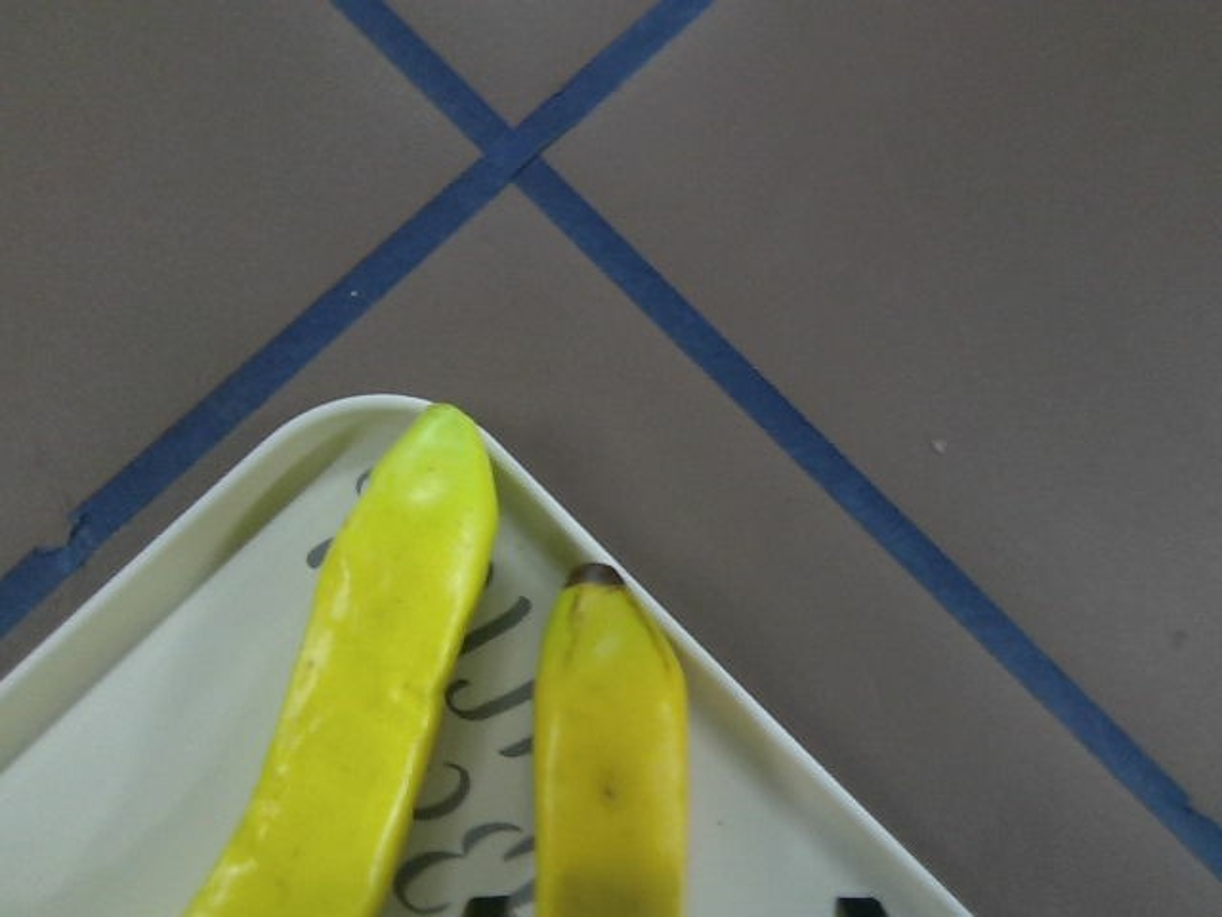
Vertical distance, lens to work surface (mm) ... 209
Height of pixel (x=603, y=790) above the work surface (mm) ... 33
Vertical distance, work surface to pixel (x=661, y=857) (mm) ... 33
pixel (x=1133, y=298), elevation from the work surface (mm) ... 0
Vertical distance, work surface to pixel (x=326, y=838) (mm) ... 32
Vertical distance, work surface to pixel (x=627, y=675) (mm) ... 31
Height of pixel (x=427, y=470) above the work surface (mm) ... 28
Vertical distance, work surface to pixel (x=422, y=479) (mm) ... 28
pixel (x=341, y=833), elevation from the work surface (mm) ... 32
